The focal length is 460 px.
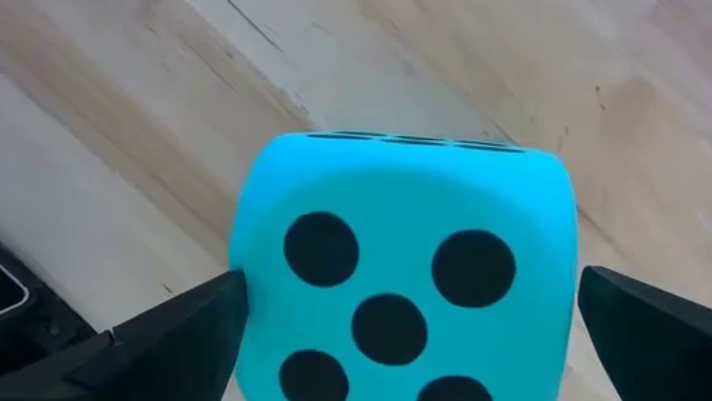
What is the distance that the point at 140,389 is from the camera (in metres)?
0.068

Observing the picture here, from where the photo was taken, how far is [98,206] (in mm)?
189

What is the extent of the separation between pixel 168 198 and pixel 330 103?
0.074 m

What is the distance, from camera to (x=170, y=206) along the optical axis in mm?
184

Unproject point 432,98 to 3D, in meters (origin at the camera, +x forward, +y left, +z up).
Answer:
(0.159, -0.027, 0.035)

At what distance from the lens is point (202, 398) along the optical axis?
86 mm

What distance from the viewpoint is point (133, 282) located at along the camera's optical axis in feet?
0.632

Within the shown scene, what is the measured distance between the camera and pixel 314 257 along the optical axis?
4.17 inches

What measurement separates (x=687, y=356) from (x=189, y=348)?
0.278 feet

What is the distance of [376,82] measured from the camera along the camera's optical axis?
0.162 m

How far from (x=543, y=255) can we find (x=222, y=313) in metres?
0.068

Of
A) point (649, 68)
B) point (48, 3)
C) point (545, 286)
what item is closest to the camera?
point (545, 286)

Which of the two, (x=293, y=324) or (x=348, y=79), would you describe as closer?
(x=293, y=324)

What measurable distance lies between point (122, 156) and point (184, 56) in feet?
0.152

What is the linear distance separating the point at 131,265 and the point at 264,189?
0.114m

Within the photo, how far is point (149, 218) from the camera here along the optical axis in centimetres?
18.6

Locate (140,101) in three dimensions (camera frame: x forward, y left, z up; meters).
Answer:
(0.178, 0.081, 0.037)

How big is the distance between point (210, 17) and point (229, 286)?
4.39 inches

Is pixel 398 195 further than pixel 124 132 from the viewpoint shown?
No

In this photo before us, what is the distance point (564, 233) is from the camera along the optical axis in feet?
0.320

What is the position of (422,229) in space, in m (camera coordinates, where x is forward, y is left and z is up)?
(0.101, -0.015, -0.006)

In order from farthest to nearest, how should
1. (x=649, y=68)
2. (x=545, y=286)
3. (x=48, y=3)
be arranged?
1. (x=48, y=3)
2. (x=649, y=68)
3. (x=545, y=286)

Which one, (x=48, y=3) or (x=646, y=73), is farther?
(x=48, y=3)
